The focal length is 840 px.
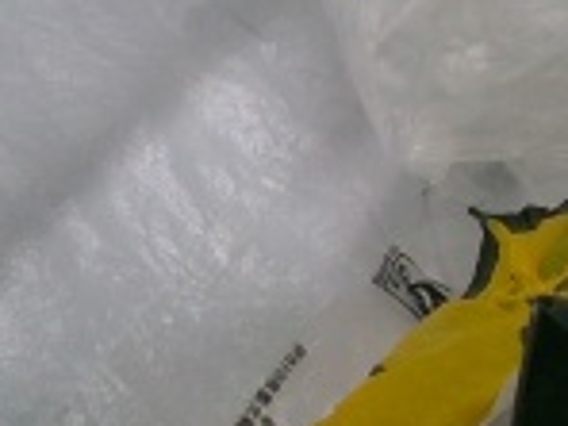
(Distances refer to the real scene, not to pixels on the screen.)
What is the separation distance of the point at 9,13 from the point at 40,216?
0.057 m

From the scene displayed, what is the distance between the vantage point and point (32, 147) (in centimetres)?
18.5

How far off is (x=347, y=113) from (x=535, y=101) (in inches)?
2.05

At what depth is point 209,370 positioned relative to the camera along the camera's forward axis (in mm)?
178

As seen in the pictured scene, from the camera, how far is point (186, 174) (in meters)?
0.199

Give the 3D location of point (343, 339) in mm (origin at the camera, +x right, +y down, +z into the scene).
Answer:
(13, 29, 195)

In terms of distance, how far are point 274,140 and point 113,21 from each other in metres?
0.051

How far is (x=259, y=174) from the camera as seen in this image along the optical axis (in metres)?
0.208

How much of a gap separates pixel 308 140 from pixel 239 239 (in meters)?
0.037

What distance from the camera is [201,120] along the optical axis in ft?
0.684

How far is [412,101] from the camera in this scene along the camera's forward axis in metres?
0.196

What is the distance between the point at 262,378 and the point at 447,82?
0.075m

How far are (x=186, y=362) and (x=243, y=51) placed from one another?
0.089m

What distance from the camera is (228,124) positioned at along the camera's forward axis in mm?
211

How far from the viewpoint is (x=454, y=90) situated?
195mm

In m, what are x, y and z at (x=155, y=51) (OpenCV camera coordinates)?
(-0.033, -0.041, 0.213)

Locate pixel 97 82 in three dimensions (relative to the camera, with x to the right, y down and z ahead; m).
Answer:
(-0.045, -0.032, 0.201)

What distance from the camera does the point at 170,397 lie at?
17.1 cm
